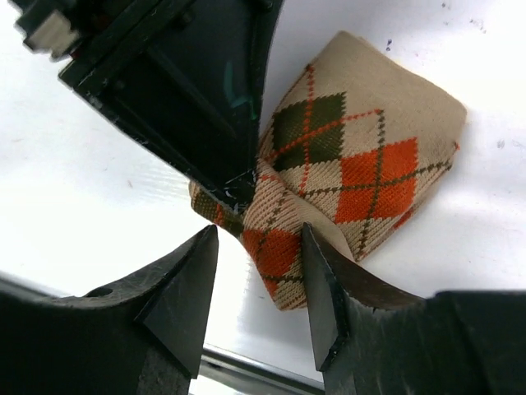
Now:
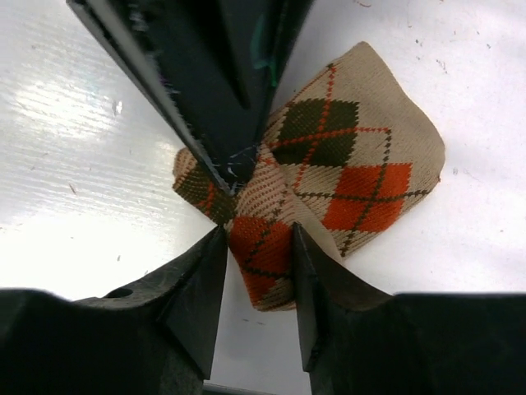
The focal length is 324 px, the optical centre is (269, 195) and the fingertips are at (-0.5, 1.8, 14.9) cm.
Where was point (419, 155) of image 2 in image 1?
[425, 127]
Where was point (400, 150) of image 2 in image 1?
[399, 127]
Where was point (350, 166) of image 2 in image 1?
[345, 157]
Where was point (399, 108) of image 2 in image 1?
[393, 84]
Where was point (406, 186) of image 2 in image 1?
[414, 163]
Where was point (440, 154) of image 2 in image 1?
[455, 119]
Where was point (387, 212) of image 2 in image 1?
[397, 195]
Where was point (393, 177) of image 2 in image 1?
[394, 157]
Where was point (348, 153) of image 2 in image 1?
[339, 145]
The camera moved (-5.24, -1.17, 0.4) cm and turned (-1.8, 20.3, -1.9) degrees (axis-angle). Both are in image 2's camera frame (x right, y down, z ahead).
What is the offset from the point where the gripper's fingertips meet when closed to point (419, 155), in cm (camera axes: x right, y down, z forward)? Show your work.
Same point in image 1: (425, 127)
Lens distortion: small
Without the rotation = (425, 127) rotated by (1.8, -20.3, 1.9) degrees = (302, 126)
Parallax in x = 302 - 419 = -117 px
Pixels from centre = 302 - 269 = 33 px
Depth = (focal length · move right - pixels from centre · move ahead) / parallax = (324 · (-5.24) - 33 · 0.4) / (-117) = (-1697.76 - 13.2) / (-117) = -1710.96 / (-117) = 14.6 cm
Right of the camera = (x - centre x) · depth / focal length = (419 - 269) · 14.6 / 324 = 6.8 cm
Down from the camera = (y - centre y) · depth / focal length = (155 - 195) · 14.6 / 324 = -1.8 cm
Offset = (right, down, depth) - fingertips = (6.8, -1.8, 14.6) - (-0.5, 1.8, 14.9) = (7.3, -3.6, -0.3) cm
Between the fingers? no
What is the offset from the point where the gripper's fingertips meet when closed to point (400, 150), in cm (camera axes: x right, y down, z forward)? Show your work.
Same point in image 1: (399, 127)
Lens distortion: small
Without the rotation = (399, 127) rotated by (1.8, -20.3, 1.9) degrees = (280, 124)
Parallax in x = 280 - 400 = -120 px
Pixels from centre = 280 - 269 = 11 px
Depth = (focal length · move right - pixels from centre · move ahead) / parallax = (324 · (-5.24) - 11 · 0.4) / (-120) = (-1697.76 - 4.4) / (-120) = -1702.16 / (-120) = 14.2 cm
Right of the camera = (x - centre x) · depth / focal length = (400 - 269) · 14.2 / 324 = 5.7 cm
Down from the camera = (y - centre y) · depth / focal length = (150 - 195) · 14.2 / 324 = -2.0 cm
Offset = (right, down, depth) - fingertips = (5.7, -2.0, 14.2) - (-0.5, 1.8, 14.9) = (6.2, -3.8, -0.7) cm
Between the fingers? no
